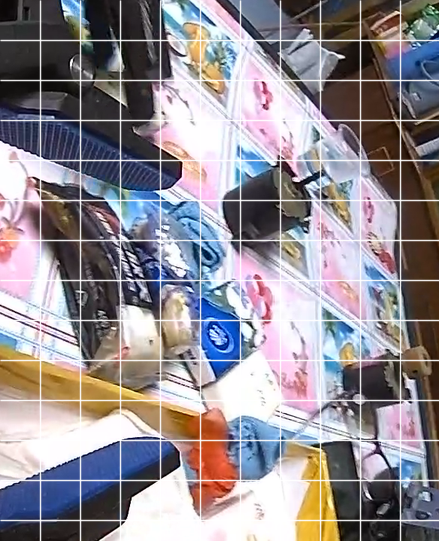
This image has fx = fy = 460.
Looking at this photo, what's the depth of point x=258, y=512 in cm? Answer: 26.8
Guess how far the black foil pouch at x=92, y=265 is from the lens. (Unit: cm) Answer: 24.6
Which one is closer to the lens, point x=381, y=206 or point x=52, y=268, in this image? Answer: point x=52, y=268
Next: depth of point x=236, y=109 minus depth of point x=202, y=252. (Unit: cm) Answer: 20.2
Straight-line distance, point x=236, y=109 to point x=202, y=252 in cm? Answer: 26.7
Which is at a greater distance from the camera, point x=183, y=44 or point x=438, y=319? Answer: point x=438, y=319
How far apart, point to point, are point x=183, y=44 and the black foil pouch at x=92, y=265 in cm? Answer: 33.3
